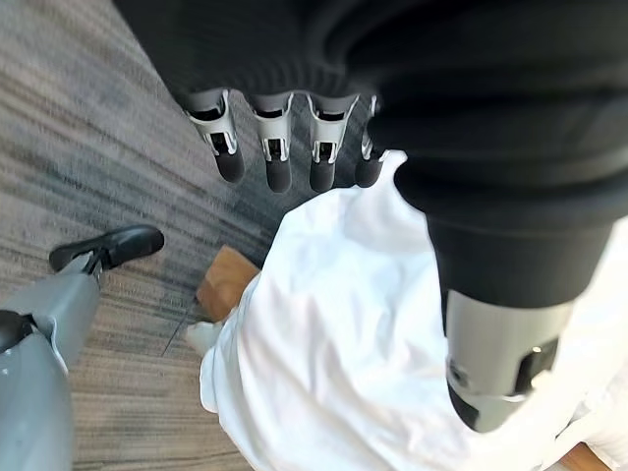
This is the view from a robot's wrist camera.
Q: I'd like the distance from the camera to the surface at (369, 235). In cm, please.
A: About 37.0 cm
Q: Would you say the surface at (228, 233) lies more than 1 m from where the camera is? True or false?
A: False
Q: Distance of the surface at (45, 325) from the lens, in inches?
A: About 11.5 in
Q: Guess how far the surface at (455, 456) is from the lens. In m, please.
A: About 0.273 m
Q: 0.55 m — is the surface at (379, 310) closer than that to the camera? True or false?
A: True
